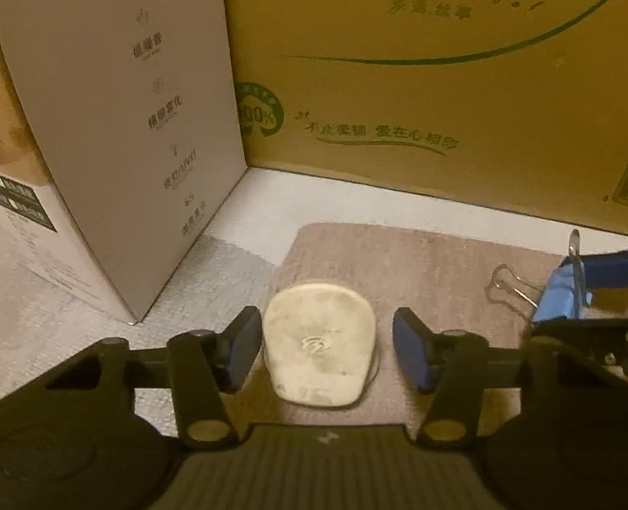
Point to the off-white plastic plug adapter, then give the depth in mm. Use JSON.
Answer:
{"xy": [319, 352], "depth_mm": 150}

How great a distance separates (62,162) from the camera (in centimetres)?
12.0

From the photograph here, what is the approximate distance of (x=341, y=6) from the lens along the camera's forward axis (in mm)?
168

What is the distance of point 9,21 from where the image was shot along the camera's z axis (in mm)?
78

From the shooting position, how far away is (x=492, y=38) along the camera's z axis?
15.7cm

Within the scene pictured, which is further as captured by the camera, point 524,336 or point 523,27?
point 524,336

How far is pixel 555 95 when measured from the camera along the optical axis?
167mm

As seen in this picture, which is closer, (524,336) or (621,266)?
(621,266)

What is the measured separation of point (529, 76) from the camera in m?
0.17

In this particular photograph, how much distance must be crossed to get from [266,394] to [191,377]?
0.09m

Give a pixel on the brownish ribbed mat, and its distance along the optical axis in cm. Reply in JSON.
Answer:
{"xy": [447, 264], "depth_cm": 21.0}

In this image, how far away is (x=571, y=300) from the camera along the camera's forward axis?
157 millimetres

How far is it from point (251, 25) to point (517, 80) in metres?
0.14

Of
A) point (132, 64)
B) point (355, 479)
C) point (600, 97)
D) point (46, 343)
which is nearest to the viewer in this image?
point (355, 479)

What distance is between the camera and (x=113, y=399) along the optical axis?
0.07m

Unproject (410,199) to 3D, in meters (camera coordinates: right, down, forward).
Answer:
(0.059, -0.034, 0.244)

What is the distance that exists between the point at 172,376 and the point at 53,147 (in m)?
0.09

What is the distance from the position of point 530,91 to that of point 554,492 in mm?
188

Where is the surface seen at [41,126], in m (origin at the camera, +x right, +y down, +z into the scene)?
(-0.090, -0.040, 0.106)
